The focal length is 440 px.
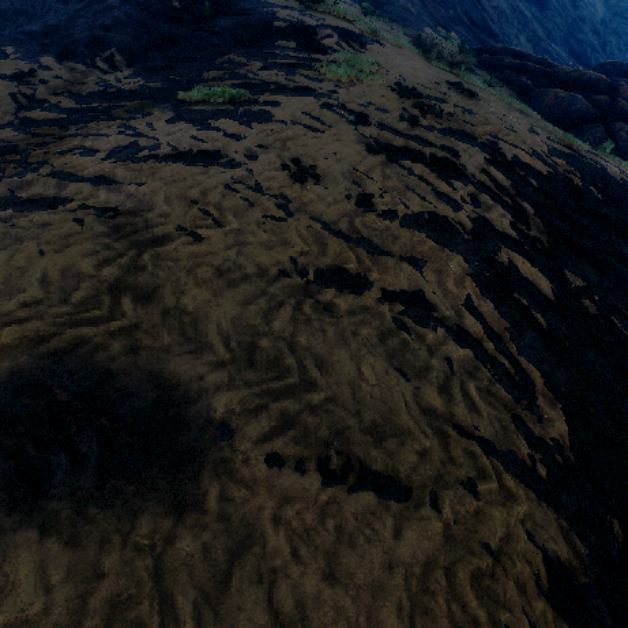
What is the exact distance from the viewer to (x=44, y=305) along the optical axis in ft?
10.5

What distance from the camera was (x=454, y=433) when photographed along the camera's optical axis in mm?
2893

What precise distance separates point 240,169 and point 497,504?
4.29 meters

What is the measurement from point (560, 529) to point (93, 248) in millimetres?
4070

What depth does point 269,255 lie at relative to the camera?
12.7ft

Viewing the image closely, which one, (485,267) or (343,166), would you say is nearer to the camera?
(485,267)

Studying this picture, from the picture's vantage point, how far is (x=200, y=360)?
292 centimetres

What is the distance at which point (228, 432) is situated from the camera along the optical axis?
257cm

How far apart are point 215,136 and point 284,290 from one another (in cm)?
343

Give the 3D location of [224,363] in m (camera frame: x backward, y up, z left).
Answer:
(-2.95, -0.31, 0.57)

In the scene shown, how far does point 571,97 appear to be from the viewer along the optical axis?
14.1 metres

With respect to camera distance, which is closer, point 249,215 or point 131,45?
point 249,215

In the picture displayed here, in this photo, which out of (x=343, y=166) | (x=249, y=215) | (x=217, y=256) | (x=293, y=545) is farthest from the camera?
(x=343, y=166)

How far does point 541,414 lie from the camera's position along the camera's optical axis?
3.52 metres

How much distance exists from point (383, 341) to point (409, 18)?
20.9 metres

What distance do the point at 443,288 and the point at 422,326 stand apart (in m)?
0.71

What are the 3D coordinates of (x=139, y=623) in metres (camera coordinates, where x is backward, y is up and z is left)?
(-1.88, -1.20, 0.67)

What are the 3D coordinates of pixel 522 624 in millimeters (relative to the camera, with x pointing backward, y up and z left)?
(-2117, -1491, -1012)

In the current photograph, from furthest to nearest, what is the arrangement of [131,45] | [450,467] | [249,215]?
[131,45]
[249,215]
[450,467]

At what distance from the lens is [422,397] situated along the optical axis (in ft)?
10.0

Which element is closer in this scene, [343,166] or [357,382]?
[357,382]

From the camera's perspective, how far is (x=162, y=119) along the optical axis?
6.80m

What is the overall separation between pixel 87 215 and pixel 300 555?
3555 millimetres
